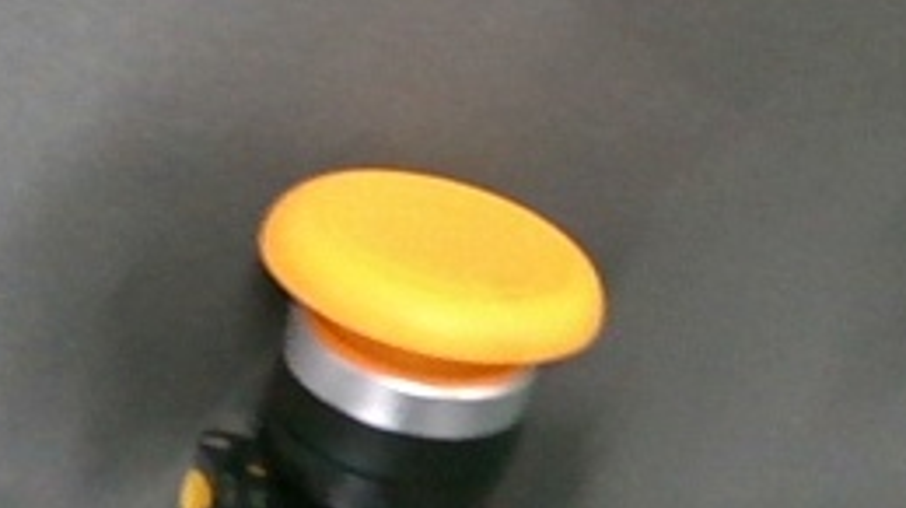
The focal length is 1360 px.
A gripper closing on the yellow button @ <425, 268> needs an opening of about 3.8 centimeters.
